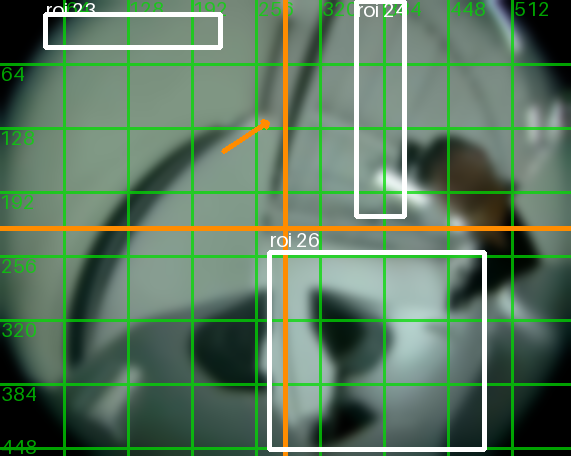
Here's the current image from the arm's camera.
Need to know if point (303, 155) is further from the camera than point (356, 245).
no
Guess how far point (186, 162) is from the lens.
0.28 m
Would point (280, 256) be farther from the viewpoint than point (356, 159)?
yes
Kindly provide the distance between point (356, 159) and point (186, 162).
1.68 m
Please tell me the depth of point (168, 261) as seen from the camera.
0.15 m
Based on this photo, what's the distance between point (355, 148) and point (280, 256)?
1.66 m
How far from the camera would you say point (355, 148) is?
1.30 m
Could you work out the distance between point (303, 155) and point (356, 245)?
1.72 m
